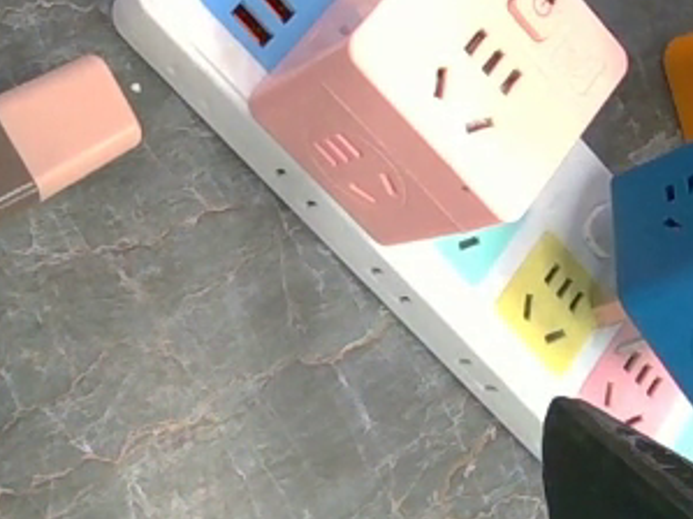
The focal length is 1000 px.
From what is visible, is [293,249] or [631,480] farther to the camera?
[293,249]

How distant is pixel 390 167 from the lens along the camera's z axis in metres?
0.248

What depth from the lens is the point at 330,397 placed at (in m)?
0.312

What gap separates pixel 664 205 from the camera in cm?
28.9

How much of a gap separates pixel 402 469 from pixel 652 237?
0.106m

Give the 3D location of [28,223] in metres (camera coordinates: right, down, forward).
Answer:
(-0.088, -0.010, 0.272)

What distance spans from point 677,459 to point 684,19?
0.311 meters

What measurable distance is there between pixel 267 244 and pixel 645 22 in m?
0.176

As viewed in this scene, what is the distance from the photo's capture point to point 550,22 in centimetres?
24.6

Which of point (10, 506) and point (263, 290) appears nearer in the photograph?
point (10, 506)

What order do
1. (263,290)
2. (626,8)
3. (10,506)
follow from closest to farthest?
1. (10,506)
2. (263,290)
3. (626,8)

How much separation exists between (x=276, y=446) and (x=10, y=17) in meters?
0.146

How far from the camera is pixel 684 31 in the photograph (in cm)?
39.4

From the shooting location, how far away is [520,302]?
0.311 metres

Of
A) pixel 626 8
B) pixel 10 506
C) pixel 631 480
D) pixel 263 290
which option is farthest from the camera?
pixel 626 8

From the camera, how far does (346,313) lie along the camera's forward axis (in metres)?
0.317

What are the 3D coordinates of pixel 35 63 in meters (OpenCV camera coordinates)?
(-0.087, -0.055, 0.276)

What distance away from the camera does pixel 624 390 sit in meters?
0.329

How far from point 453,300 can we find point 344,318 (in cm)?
3.6

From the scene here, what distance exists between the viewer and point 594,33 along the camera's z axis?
253 mm

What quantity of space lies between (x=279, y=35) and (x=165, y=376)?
102 mm

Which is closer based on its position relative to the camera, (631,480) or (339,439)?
(631,480)

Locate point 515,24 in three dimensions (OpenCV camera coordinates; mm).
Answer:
(39, -55, 243)
